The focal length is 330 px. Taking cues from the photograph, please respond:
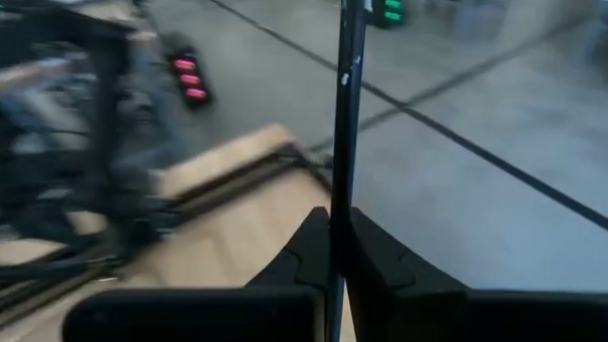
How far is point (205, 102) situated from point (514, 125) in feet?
7.41

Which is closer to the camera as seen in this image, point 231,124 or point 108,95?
point 108,95

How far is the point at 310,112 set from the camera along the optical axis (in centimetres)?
244.3

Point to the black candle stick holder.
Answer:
(345, 98)

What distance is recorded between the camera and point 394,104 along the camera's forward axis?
93.96 inches

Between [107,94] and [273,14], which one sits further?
[273,14]

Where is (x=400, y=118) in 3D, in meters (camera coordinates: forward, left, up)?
(2.254, -0.674, 0.363)

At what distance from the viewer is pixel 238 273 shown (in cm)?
56.5

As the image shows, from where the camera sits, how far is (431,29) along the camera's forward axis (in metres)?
3.21

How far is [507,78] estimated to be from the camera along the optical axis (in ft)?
7.99

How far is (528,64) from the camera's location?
253.2 centimetres

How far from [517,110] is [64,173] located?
2.48m

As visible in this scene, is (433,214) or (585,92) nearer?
(433,214)

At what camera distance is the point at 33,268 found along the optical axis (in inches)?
22.04

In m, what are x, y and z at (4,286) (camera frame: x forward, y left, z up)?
(0.585, 0.532, -0.205)

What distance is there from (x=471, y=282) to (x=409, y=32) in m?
2.65

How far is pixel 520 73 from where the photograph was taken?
2455mm

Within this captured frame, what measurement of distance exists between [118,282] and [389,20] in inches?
136.28
